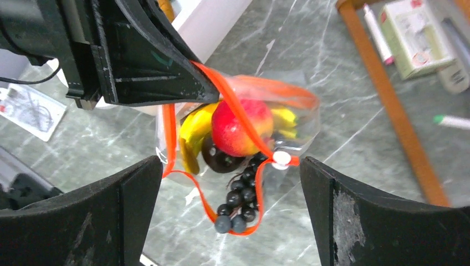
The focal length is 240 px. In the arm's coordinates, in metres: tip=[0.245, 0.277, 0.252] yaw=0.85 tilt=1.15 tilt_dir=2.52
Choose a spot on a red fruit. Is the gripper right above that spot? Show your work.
Red fruit: at (234, 142)
Where the gripper would land: (255, 176)
Error right in the image ≈ -0.024 m
Error up in the image ≈ 0.038 m
Image right, in the arm's axes = (cos(yaw), sin(yaw)) = (cos(0.85), sin(0.85)) = (0.660, 0.751)
Image up, in the arm's axes = (-sin(yaw), cos(yaw)) = (-0.751, 0.660)
Move = error right × image right + error up × image up = -0.024 × (0.660, 0.751) + 0.038 × (-0.751, 0.660) = (-0.044, 0.007) m
New position = tip + move = (0.245, 0.277) + (-0.044, 0.007) = (0.201, 0.284) m
Distance to move = √((-0.044)² + 0.007²) = 0.045 m
Lined up (within 0.02 m)? 0.045 ≥ 0.02, so no
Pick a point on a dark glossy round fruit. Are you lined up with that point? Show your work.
Dark glossy round fruit: at (224, 210)
Where the gripper would land: (255, 176)
Error right in the image ≈ -0.038 m
Error up in the image ≈ -0.034 m
Image right, in the arm's axes = (cos(yaw), sin(yaw)) = (cos(0.85), sin(0.85)) = (0.660, 0.751)
Image up, in the arm's axes = (-sin(yaw), cos(yaw)) = (-0.751, 0.660)
Move = error right × image right + error up × image up = -0.038 × (0.660, 0.751) + (-0.034) × (-0.751, 0.660) = (0.000, -0.051) m
New position = tip + move = (0.245, 0.277) + (0.000, -0.051) = (0.245, 0.226) m
Distance to move = √(0.000² + (-0.051)²) = 0.051 m
Lined up (within 0.02 m)? 0.051 ≥ 0.02, so no
